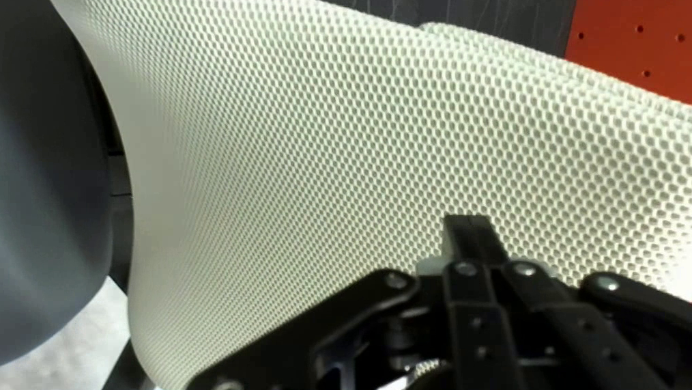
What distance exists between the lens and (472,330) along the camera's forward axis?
94 millimetres

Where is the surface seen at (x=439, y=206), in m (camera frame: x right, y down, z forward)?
(0.038, 0.005, 0.200)

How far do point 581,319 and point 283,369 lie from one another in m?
0.06

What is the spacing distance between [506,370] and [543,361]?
19 mm

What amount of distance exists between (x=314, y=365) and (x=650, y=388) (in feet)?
0.18

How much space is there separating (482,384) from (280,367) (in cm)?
3.7

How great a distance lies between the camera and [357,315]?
0.11m

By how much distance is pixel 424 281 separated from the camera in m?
0.13

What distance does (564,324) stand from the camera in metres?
0.10

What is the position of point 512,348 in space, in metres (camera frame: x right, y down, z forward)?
(0.030, 0.028, 0.089)

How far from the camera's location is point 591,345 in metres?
0.09

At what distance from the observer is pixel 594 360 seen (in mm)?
84

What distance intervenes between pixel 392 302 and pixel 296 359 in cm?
2.9

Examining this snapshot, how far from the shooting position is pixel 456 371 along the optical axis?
3.24 inches

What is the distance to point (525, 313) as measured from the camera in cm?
10.8

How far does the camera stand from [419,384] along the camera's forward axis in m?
0.09

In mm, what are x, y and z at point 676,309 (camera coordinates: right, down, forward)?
(72, 25, 105)
